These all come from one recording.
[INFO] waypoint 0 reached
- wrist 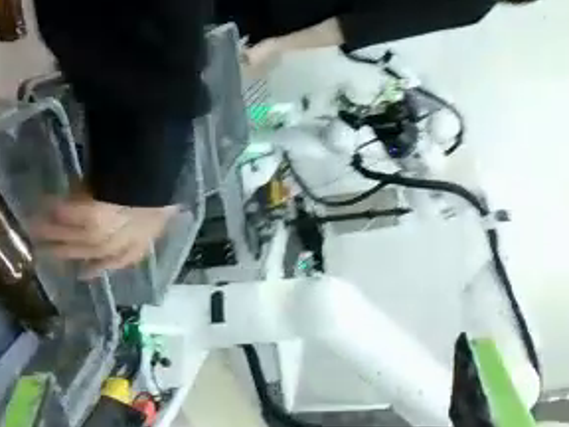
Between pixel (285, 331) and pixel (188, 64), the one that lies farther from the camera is pixel (285, 331).
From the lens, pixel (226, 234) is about 2.44 meters away.
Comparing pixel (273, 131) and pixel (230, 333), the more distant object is pixel (273, 131).
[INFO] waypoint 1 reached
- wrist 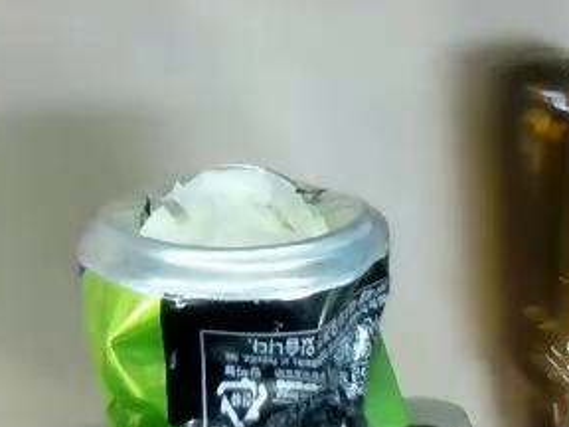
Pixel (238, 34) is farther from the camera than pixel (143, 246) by 0.10 meters.
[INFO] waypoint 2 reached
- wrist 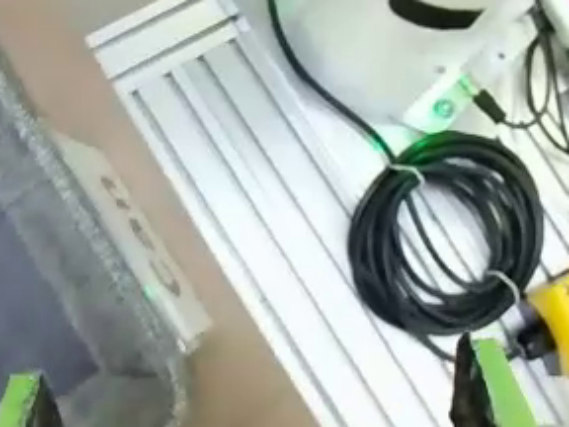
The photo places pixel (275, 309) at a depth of 0.52 meters.
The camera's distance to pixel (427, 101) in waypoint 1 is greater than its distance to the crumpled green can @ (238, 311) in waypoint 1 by 0.13 meters.
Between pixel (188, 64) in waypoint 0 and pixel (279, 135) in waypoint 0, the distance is 1.97 meters.
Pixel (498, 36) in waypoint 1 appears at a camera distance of 0.25 meters.
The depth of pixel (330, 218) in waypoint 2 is 0.54 meters.
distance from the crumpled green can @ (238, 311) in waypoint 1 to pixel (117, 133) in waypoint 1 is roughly 0.11 meters
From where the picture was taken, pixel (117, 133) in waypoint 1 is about 0.21 meters away.
